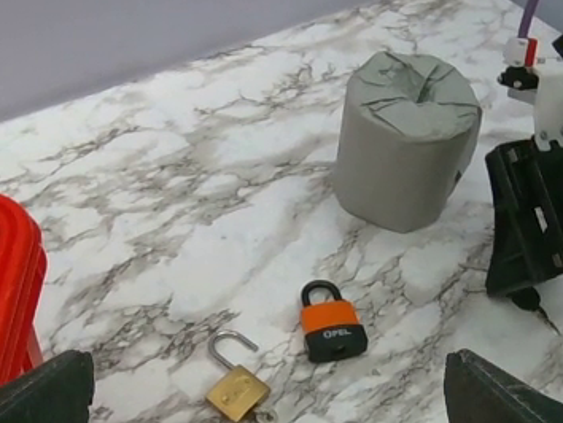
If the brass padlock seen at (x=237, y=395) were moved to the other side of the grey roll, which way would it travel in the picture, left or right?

Right.

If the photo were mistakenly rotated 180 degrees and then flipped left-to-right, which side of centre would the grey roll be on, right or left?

Right.

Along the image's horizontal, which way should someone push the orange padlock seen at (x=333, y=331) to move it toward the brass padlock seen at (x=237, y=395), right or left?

Left.

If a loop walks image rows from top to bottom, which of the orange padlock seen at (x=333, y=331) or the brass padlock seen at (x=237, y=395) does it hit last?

The brass padlock.

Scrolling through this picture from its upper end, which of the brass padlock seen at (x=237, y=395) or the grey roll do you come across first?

The grey roll.

